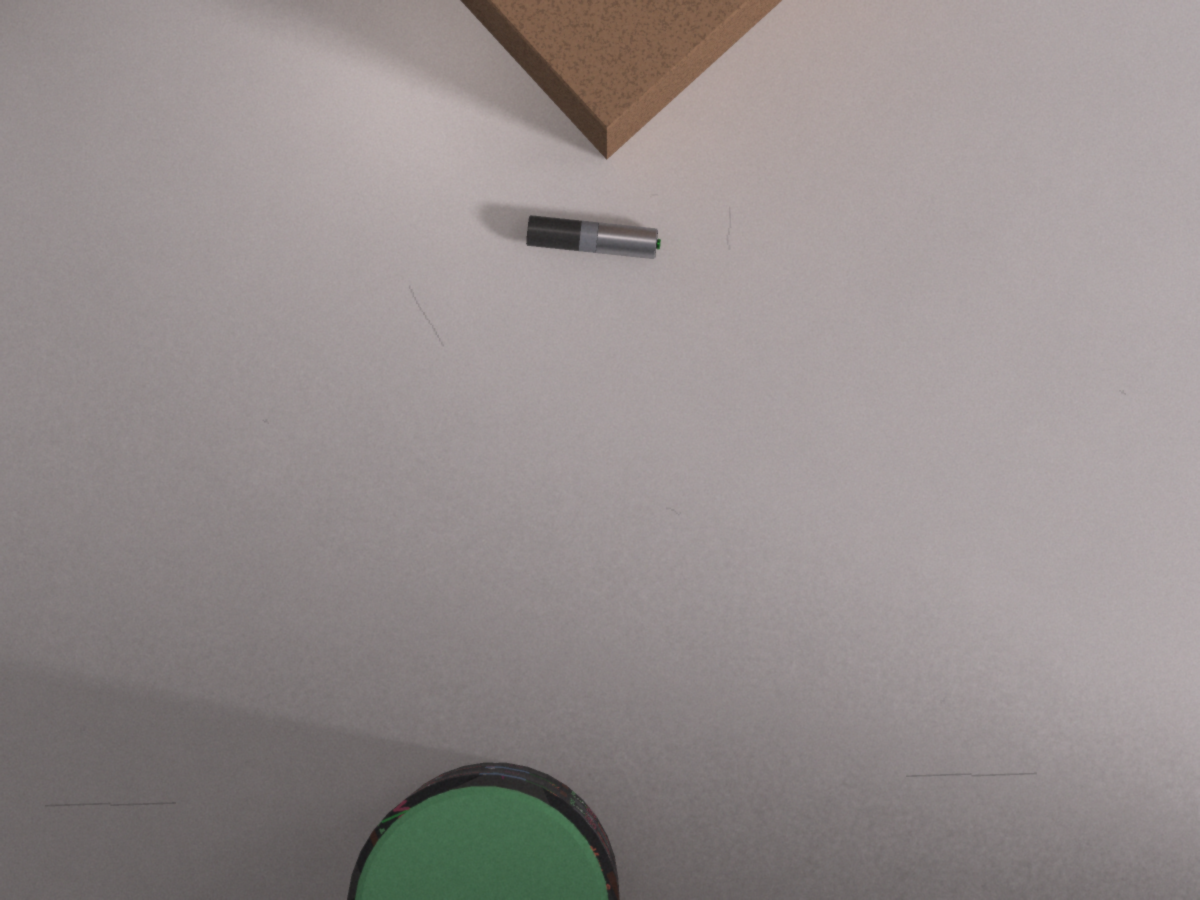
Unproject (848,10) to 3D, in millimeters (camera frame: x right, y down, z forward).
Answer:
(85, -150, 1323)

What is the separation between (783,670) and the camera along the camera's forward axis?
1.312 m

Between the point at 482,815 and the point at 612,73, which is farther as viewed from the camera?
the point at 612,73

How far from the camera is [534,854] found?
116.6 cm

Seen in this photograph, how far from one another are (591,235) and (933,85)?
128 millimetres

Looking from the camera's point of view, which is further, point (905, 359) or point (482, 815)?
point (905, 359)

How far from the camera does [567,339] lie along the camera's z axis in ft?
4.323

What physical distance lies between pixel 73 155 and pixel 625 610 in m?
0.244

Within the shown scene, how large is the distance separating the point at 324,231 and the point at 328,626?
0.135 meters

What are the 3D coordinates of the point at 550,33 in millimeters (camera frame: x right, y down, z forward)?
(-16, -134, 1245)

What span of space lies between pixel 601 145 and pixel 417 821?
0.256 meters

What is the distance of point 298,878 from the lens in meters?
1.309

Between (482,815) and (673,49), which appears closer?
(482,815)

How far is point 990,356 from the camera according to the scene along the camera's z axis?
1.317m

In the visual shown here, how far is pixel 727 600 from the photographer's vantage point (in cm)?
131.3

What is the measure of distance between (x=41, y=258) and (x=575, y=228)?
0.599 ft

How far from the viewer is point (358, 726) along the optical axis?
1.311 metres

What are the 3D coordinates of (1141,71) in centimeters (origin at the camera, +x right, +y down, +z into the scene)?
(18.5, -12.9, 132.2)

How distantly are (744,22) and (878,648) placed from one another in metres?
0.216

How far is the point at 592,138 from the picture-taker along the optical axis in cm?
130.4

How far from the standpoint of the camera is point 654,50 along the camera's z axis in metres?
1.245
